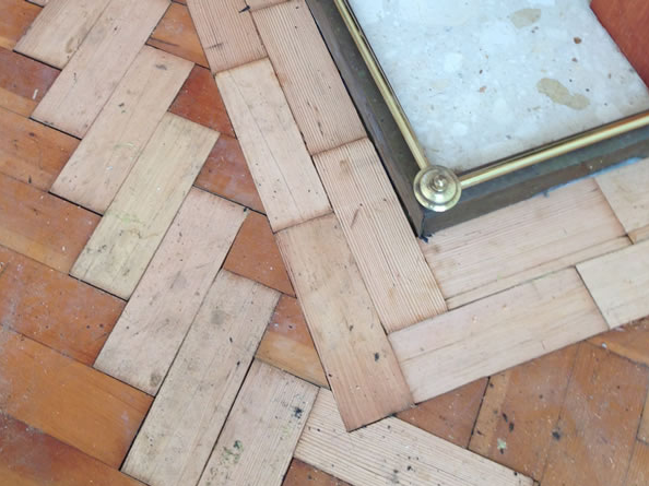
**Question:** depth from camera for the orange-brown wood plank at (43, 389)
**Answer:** 0.650 m

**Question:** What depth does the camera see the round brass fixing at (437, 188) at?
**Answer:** 0.552 m

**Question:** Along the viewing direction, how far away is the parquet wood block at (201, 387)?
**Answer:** 0.637 m

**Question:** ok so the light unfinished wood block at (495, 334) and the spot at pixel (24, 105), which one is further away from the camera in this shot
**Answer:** the spot at pixel (24, 105)

